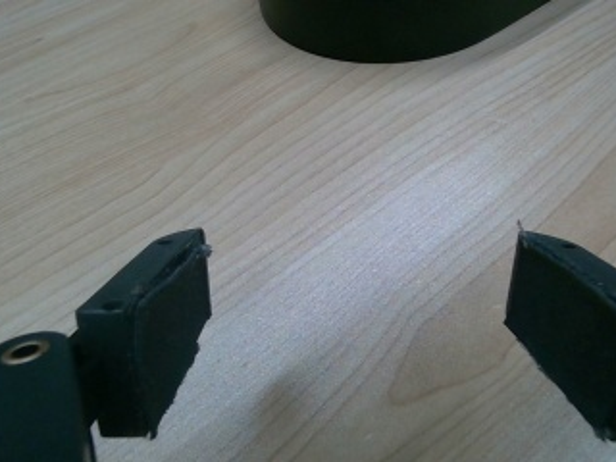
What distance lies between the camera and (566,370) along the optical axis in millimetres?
75

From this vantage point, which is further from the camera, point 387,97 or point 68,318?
point 387,97

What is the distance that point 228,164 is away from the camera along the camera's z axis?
0.572ft

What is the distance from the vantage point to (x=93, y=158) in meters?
0.185

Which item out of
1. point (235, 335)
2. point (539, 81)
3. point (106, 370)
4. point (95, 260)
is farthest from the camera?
point (539, 81)

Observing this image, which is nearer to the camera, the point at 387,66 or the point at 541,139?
the point at 541,139

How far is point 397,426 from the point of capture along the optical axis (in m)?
0.112

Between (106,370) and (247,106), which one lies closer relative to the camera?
(106,370)

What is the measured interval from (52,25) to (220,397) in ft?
0.848

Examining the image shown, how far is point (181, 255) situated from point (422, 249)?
0.280 feet

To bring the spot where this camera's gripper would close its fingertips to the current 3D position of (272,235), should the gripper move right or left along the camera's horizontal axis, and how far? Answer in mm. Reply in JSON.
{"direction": "left", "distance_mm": 26}

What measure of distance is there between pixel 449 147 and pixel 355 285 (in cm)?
7.3

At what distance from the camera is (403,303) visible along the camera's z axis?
0.431ft

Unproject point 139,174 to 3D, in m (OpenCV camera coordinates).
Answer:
(-0.071, -0.024, 0.177)

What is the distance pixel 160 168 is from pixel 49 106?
0.274 ft

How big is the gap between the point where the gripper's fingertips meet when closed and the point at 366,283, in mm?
27

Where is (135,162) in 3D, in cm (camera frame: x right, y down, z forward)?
(-7.4, -3.0, 18.1)

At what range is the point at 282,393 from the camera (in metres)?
0.120

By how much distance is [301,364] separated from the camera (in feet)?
0.407

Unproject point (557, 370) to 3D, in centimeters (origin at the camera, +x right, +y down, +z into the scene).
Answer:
(4.7, 2.7, 7.8)

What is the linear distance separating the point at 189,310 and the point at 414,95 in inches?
5.74

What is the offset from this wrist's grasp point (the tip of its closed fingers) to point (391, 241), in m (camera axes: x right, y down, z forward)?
(0.016, -0.003, 0.032)

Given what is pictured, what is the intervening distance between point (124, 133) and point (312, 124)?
87mm

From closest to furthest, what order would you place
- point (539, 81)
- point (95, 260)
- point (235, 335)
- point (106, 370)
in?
point (106, 370), point (235, 335), point (95, 260), point (539, 81)

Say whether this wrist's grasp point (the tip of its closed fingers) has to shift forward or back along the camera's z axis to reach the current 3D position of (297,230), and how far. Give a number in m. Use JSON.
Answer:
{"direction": "forward", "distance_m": 0.040}

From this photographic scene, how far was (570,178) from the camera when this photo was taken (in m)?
0.151

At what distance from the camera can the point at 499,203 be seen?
148 millimetres
